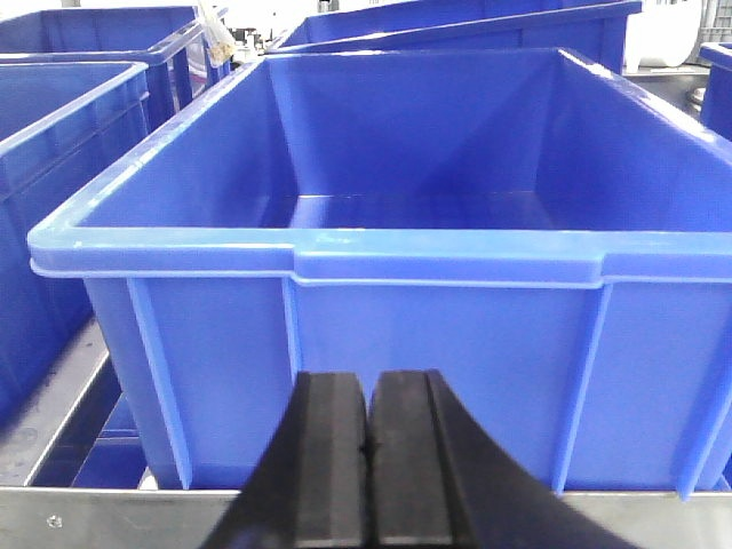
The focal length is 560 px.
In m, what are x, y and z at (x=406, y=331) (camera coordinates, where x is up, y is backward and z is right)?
(-0.033, -0.248, 0.019)

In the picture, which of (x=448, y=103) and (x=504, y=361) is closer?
(x=504, y=361)

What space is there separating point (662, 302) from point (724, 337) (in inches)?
1.44

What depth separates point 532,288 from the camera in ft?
0.768

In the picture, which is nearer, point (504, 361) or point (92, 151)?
point (504, 361)

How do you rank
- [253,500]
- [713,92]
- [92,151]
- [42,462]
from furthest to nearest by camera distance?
[713,92], [92,151], [42,462], [253,500]

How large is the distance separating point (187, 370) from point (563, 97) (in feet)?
1.523

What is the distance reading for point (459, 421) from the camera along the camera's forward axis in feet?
0.299

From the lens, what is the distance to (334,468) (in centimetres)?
8.0

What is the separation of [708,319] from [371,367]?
146mm

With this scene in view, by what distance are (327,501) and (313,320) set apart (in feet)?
0.578

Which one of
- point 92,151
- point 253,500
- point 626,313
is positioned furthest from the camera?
point 92,151

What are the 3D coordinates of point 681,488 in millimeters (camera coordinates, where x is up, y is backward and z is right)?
(-120, -292, 163)

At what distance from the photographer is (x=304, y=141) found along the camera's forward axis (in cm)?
67.0

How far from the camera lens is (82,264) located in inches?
9.32

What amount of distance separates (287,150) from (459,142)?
0.658ft

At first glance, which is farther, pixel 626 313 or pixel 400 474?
pixel 626 313

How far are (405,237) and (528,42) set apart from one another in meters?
0.562

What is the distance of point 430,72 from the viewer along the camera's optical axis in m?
0.624

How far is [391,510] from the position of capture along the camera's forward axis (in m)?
0.073

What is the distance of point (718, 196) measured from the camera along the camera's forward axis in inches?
11.82

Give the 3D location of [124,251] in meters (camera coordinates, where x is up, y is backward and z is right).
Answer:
(0.002, -0.233, -0.098)

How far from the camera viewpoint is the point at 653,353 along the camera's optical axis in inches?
9.94
